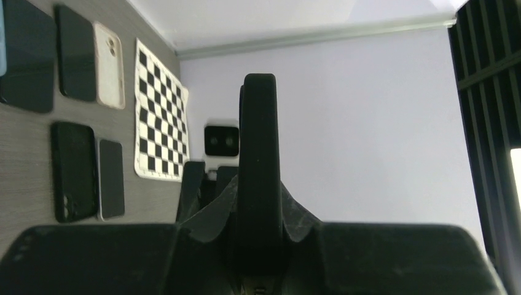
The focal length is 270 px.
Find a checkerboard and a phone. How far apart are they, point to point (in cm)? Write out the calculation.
Checkerboard: pixel (161, 94), depth ≈ 75.1 cm
Phone: pixel (109, 147), depth ≈ 49.2 cm
Offset in the image plane ≈ 15.0 cm
Depth offset = 75.1 - 49.2 = 25.9 cm
Total distance = √(offset in the image plane² + depth offset²) = √(15.0² + 25.9²) = 29.9 cm
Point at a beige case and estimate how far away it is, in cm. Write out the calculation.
Pixel: (107, 43)
Edge pixels: (107, 29), (111, 107)
Apparent size = √((111 - 107)² + (107 - 29)²) = 78 px
Real size ≈ 16.0 cm
Depth = focal length · real size / apparent size = 270 · 16.0 / 78 = 55.4 cm
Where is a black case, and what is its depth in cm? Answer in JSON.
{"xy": [73, 141], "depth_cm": 40.7}
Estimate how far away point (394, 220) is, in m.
0.847
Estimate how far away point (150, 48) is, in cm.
71.8
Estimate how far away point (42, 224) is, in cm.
34.9
